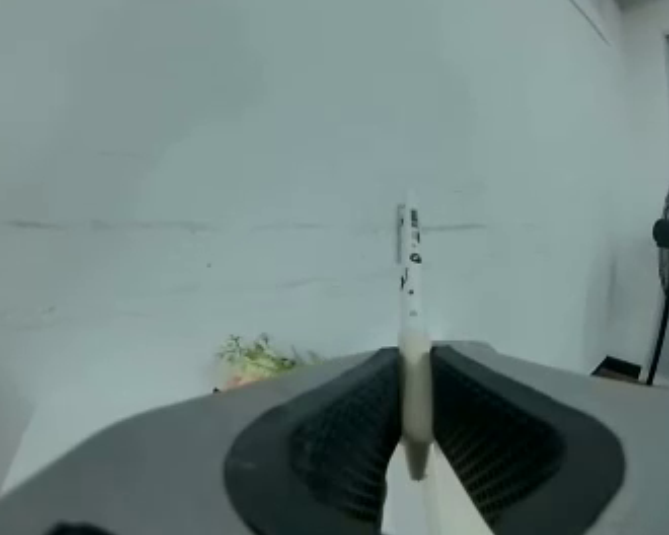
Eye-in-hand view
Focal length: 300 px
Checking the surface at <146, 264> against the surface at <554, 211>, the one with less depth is the surface at <146, 264>.
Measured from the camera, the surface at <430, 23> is 57.5 cm away.
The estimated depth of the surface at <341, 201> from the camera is 60.4 cm.
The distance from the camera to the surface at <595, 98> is 101.2 cm.
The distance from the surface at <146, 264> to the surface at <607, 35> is 237.5 cm.
